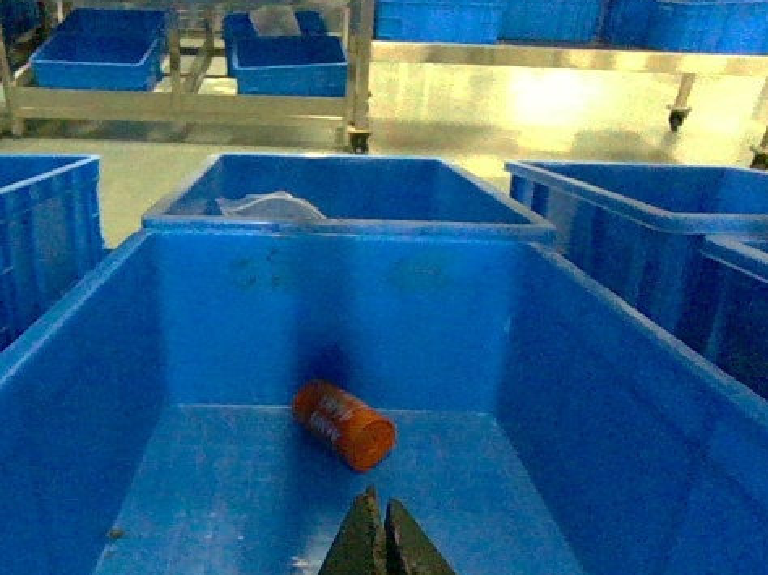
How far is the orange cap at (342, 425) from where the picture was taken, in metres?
Approx. 0.496 m
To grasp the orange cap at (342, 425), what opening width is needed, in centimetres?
Approx. 4.1 cm
